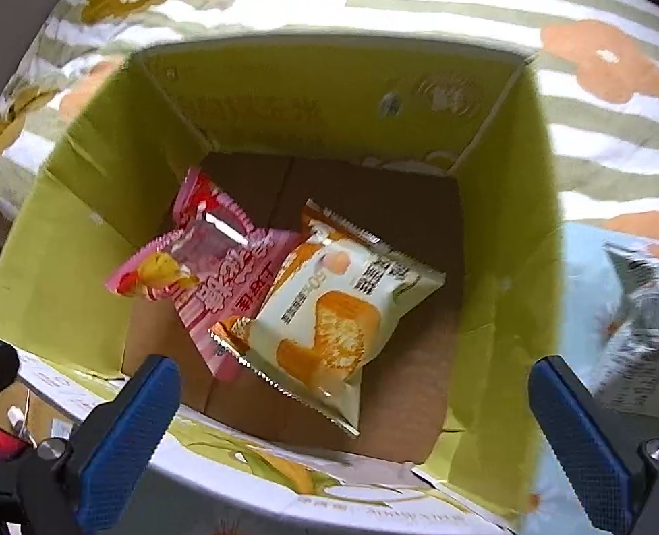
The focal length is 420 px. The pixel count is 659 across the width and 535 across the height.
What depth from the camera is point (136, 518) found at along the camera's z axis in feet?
0.775

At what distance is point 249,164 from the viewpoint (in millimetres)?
331

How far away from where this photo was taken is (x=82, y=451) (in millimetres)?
67

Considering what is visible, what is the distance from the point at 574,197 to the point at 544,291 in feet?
1.371

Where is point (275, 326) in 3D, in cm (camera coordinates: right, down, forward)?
(-2.8, 3.1, 21.6)

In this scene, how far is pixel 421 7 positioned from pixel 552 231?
762mm

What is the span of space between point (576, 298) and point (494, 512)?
17.3cm

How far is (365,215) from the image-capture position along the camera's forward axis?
29.2 centimetres

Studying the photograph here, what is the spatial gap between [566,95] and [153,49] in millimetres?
620

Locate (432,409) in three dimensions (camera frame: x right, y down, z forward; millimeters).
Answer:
(61, 86, 234)

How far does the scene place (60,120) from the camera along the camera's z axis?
613mm

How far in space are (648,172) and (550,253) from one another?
20.75 inches

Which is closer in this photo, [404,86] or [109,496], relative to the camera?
[109,496]

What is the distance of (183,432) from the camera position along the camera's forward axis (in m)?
0.199

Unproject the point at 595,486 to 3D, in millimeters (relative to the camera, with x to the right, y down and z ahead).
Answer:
(56, 48, 66)

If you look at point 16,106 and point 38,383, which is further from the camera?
point 16,106

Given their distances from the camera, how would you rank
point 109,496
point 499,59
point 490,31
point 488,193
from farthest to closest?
1. point 490,31
2. point 488,193
3. point 499,59
4. point 109,496

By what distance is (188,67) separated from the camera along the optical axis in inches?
10.60

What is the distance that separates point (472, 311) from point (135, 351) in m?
0.243

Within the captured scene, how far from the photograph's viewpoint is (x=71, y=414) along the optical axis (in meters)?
0.155

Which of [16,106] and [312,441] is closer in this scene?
[312,441]

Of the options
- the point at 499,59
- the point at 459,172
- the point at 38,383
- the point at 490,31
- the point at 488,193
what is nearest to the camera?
the point at 38,383

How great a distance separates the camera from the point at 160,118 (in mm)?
325
